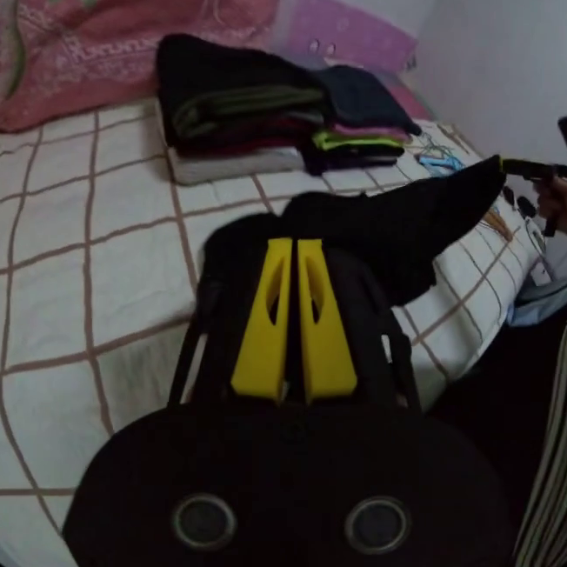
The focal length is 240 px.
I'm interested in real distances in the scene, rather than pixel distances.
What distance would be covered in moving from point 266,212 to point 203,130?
0.186 m

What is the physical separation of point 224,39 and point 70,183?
522 millimetres

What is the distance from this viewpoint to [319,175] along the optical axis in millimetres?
573

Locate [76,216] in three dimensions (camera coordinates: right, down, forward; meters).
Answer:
(-0.402, -0.112, 0.355)

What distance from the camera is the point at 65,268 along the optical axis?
0.314 metres

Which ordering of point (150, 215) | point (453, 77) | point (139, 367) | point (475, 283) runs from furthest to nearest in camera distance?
point (453, 77) → point (475, 283) → point (150, 215) → point (139, 367)

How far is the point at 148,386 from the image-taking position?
29.5 cm

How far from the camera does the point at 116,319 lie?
31.6 centimetres

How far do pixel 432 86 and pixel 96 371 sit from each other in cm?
215.9

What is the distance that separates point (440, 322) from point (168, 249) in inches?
22.55

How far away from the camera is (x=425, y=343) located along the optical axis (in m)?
0.448

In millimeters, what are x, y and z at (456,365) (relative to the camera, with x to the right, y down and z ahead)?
(368, 191, 441)

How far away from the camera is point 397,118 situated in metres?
0.497

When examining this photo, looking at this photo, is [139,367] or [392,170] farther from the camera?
[392,170]

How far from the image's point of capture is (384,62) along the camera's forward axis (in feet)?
3.768

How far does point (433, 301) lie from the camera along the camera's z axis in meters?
0.501

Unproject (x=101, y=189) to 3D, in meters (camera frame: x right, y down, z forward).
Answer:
(-0.381, -0.180, 0.395)

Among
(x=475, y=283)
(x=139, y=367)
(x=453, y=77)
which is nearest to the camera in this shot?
(x=139, y=367)

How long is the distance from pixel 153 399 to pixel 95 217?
1.107ft

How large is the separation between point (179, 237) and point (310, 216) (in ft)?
0.799

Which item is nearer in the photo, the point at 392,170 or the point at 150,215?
the point at 150,215

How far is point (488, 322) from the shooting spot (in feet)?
1.717
